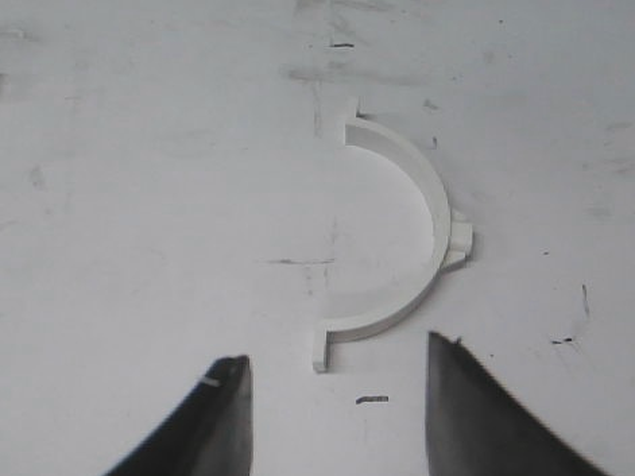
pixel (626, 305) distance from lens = 33.4 centimetres
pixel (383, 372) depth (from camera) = 32.6 centimetres
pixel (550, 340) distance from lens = 32.9 centimetres
